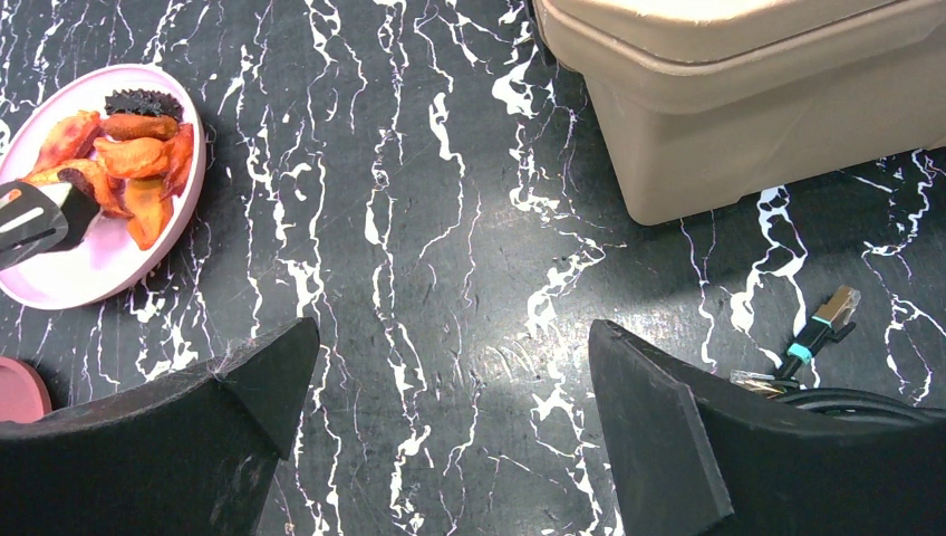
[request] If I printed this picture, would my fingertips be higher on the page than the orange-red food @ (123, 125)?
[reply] no
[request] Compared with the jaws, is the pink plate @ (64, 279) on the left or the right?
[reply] left
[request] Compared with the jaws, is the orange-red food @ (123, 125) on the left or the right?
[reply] left
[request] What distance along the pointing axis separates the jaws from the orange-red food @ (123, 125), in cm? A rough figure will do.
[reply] 24 cm
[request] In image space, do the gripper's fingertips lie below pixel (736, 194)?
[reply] yes
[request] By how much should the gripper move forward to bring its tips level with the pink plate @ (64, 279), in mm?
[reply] 153 mm
